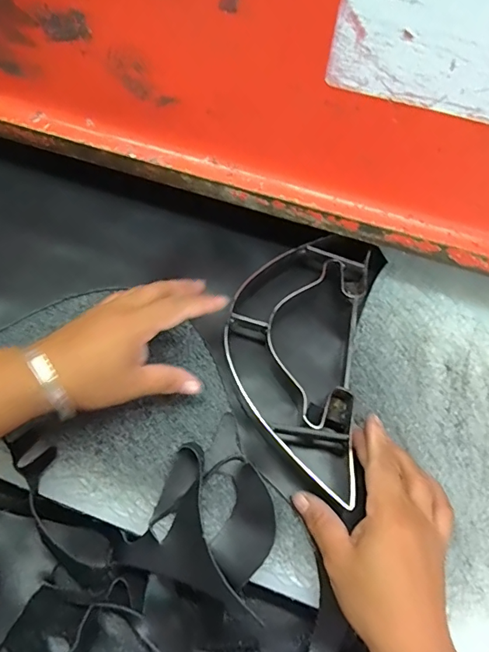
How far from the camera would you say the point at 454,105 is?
323 millimetres

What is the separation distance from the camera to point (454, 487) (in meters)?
0.375

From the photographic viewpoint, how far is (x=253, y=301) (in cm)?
44.9

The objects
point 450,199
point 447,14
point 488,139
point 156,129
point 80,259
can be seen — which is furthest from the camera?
point 80,259

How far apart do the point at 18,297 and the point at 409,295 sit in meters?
0.392

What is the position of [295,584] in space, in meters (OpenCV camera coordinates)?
(0.037, 0.188, 0.338)

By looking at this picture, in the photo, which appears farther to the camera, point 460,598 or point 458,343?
point 458,343

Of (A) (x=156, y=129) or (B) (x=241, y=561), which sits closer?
(B) (x=241, y=561)

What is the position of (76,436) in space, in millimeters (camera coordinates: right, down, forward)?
(-138, 91, 381)

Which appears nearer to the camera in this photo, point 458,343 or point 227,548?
point 227,548

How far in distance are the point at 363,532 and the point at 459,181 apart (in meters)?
0.277

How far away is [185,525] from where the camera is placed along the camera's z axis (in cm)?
35.1

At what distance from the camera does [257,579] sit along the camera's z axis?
13.37 inches

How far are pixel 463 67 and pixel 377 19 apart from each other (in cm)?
6.4

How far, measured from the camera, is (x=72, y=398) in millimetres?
330

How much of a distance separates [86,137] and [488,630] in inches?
21.08

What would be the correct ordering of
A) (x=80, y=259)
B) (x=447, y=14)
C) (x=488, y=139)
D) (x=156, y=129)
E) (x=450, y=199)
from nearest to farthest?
1. (x=447, y=14)
2. (x=488, y=139)
3. (x=450, y=199)
4. (x=156, y=129)
5. (x=80, y=259)

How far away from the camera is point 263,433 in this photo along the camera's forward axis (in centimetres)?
39.1

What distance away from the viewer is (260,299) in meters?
0.454

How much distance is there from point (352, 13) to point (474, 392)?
12.43 inches

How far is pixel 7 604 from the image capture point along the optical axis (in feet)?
1.129

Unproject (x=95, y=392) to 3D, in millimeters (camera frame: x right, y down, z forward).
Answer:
(-108, 48, 336)

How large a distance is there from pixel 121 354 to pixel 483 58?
0.308 meters
